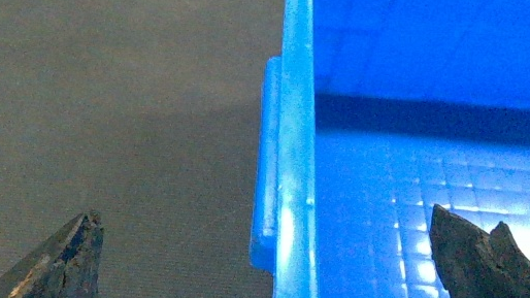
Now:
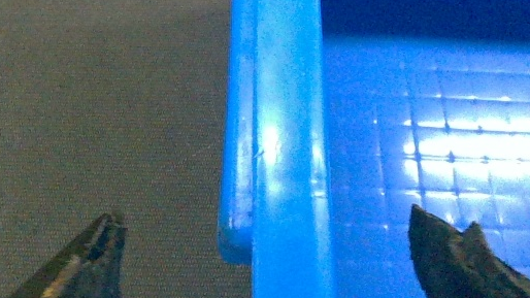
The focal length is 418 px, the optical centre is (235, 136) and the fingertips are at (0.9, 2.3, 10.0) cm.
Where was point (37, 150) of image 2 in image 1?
[98, 206]
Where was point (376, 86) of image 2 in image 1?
[368, 170]
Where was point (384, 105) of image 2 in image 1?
[375, 187]
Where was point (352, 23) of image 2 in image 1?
[352, 122]
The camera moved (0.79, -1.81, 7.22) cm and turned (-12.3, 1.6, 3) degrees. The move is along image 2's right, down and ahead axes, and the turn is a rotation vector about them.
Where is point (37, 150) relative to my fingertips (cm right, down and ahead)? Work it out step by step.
Same point in image 1: (98, 206)
Lens distortion: small
With the camera's turn undone = (98, 206) rotated by (12.3, -1.6, -3) degrees = (89, 123)
Disparity in x = 89 - 37 = 52 px
Pixels from centre = 89 - 235 = -146 px
Depth = (focal length * move right - pixels from centre * move ahead) / disparity = (418 * 0.79 - (-146) * 7.22) / 52 = (330.22 - (-1054.12)) / 52 = 1384.34 / 52 = 26.6 cm
Right of the camera = (x - centre x) * depth / focal length = (37 - 235) * 26.6 / 418 = -12.6 cm
Down from the camera = (y - centre y) * depth / focal length = (150 - 136) * 26.6 / 418 = 0.9 cm
From the fingertips = (right, down, depth) - fingertips = (-12.6, 0.9, 26.6) - (0.9, 2.3, 10.0) = (-13.5, -1.4, 16.6) cm
Would the fingertips close on that exact spot? no
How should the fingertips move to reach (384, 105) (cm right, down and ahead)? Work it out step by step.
Same point in image 1: (375, 187)
Lens distortion: small
With the camera's turn undone = (375, 187) rotated by (12.3, -1.6, -3) degrees = (362, 90)
Disparity in x = 362 - 384 = -22 px
Pixels from centre = 362 - 235 = 127 px
Depth = (focal length * move right - pixels from centre * move ahead) / disparity = (418 * 0.79 - 127 * 7.22) / (-22) = (330.22 - 916.94) / (-22) = -586.72 / (-22) = 26.7 cm
Right of the camera = (x - centre x) * depth / focal length = (384 - 235) * 26.7 / 418 = 9.5 cm
Down from the camera = (y - centre y) * depth / focal length = (105 - 136) * 26.7 / 418 = -2.0 cm
From the fingertips = (right, down, depth) - fingertips = (9.5, -2.0, 26.7) - (0.9, 2.3, 10.0) = (8.6, -4.3, 16.7) cm
Would the fingertips close on that exact spot? no
